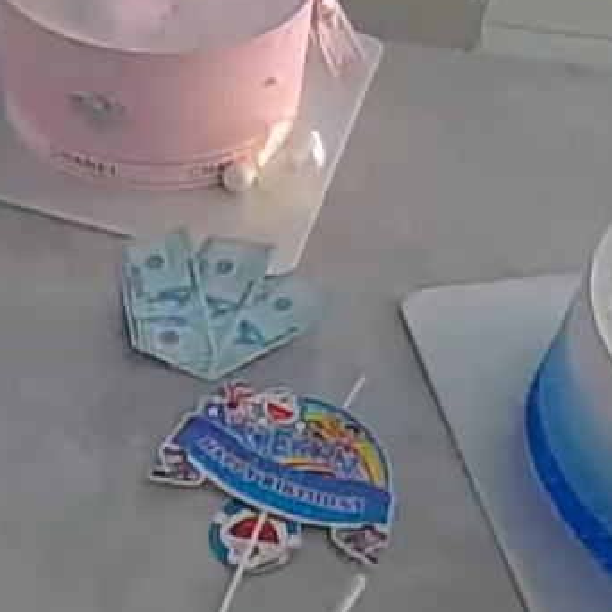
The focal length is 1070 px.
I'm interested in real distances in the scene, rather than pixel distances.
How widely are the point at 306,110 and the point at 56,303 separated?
0.230 m

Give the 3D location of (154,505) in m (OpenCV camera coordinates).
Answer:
(-0.073, 0.096, 0.508)

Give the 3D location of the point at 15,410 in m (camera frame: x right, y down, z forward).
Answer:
(-0.148, 0.053, 0.532)

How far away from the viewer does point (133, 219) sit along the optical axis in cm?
63.9

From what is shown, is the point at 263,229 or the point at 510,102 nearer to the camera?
the point at 263,229

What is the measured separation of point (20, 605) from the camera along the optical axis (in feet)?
1.525

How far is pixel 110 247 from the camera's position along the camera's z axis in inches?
24.32

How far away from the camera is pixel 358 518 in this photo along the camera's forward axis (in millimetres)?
517

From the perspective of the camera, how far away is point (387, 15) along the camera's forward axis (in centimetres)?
108.1

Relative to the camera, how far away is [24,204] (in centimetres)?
63.9

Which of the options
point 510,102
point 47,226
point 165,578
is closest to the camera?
point 165,578

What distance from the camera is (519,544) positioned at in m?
0.516

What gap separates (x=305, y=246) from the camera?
64.2 cm

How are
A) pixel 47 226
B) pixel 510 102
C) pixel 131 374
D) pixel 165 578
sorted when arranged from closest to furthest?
1. pixel 165 578
2. pixel 131 374
3. pixel 47 226
4. pixel 510 102

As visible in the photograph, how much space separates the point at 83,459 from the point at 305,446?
11.1 centimetres

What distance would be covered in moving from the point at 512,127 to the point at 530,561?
0.314 metres

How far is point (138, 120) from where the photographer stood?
0.617 m

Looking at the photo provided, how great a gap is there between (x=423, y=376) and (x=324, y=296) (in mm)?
74

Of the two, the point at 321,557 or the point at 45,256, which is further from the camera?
the point at 45,256

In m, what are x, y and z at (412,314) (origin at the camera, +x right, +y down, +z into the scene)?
(0.060, 0.005, 0.613)

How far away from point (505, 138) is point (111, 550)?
380 mm

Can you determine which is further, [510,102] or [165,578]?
[510,102]

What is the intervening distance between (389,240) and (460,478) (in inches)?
6.56
